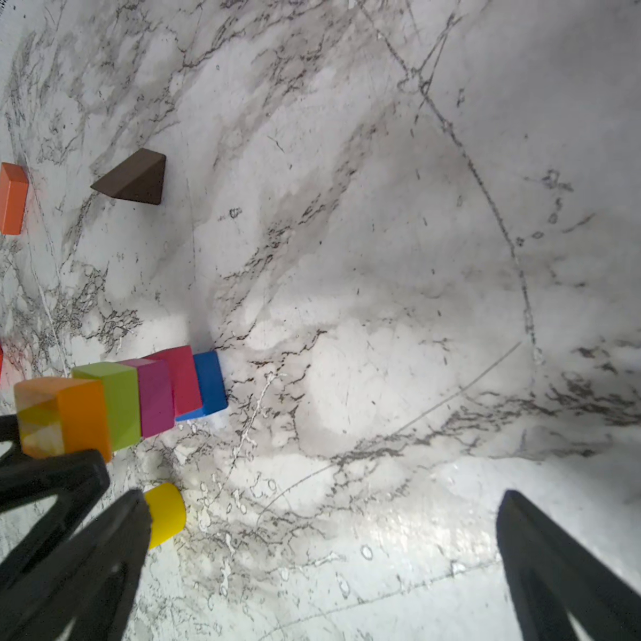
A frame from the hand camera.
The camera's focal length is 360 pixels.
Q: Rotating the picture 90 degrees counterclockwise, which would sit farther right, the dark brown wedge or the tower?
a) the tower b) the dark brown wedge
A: a
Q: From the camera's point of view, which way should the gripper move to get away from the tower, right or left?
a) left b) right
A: b
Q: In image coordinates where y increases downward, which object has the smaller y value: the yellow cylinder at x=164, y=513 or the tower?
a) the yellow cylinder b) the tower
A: b
